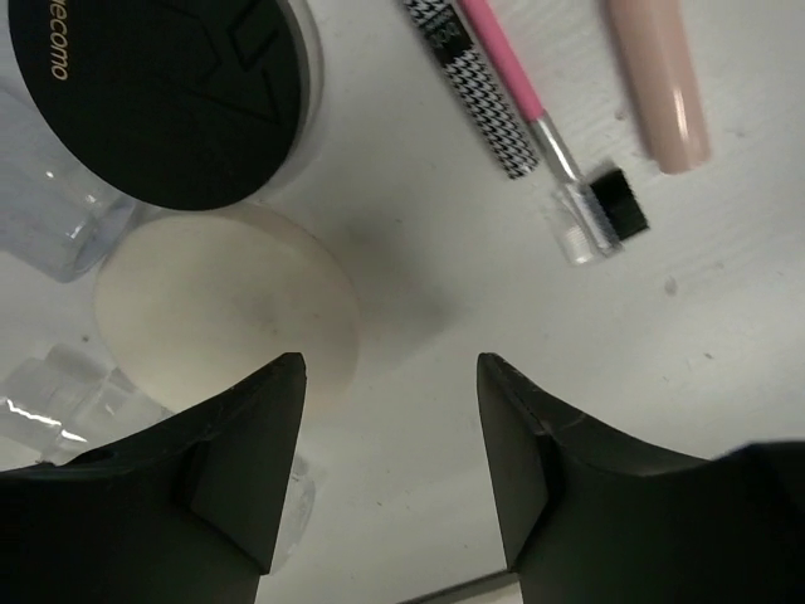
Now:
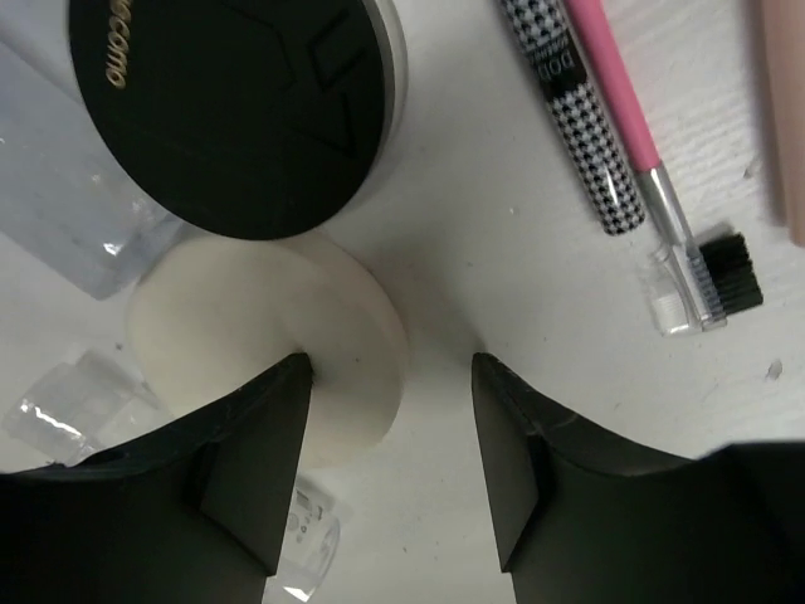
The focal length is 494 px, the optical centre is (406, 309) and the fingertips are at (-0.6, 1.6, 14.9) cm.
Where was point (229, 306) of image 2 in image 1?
[188, 281]
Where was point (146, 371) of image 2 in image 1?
[117, 357]
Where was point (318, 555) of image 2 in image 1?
[297, 513]
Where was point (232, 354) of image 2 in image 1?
[200, 330]
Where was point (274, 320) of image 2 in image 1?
[235, 292]
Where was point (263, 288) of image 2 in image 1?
[218, 261]
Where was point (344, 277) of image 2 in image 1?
[291, 243]
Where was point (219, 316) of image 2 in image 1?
[180, 292]
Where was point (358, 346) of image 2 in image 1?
[311, 305]
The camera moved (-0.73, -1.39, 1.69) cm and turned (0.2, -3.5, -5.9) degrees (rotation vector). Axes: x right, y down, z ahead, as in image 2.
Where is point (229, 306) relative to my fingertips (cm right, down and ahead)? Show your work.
Match in image 1: (188, 281)
Lens distortion: small
With the camera's turn undone = (188, 281) rotated by (-0.2, 3.5, 5.9) degrees = (227, 263)
Shift in y = 263 - 306 = -43 px
Pixels from centre = 263 - 309 = -46 px
Depth = (focal length * move down - pixels from centre * move ahead) / shift = (494 * (-1.39) - (-46) * 1.69) / (-43) = (-686.66 - (-77.74)) / (-43) = -608.92 / (-43) = 14.2 cm
Right of the camera = (x - centre x) * depth / focal length = (229 - 406) * 14.2 / 494 = -5.1 cm
Down from the camera = (y - centre y) * depth / focal length = (306 - 309) * 14.2 / 494 = -0.1 cm
Offset = (right, down, depth) - fingertips = (-5.1, -0.1, 14.2) - (-0.6, 1.6, 14.9) = (-4.5, -1.7, -0.7) cm
Would the fingertips close on that exact spot? maybe
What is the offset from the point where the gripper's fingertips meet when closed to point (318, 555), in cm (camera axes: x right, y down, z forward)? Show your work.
Match in image 1: (297, 513)
Lens distortion: small
With the camera's turn undone = (297, 513) rotated by (-0.2, 3.5, 5.9) degrees = (308, 502)
Shift in y = 502 - 555 = -53 px
Pixels from centre = 502 - 309 = 193 px
Depth = (focal length * move down - pixels from centre * move ahead) / shift = (494 * (-1.39) - 193 * 1.69) / (-53) = (-686.66 - 326.17) / (-53) = -1012.83 / (-53) = 19.1 cm
Right of the camera = (x - centre x) * depth / focal length = (318 - 406) * 19.1 / 494 = -3.4 cm
Down from the camera = (y - centre y) * depth / focal length = (555 - 309) * 19.1 / 494 = 9.5 cm
Offset = (right, down, depth) - fingertips = (-3.4, 9.5, 19.1) - (-0.6, 1.6, 14.9) = (-2.8, 7.9, 4.2) cm
Would the fingertips close on that exact spot? no
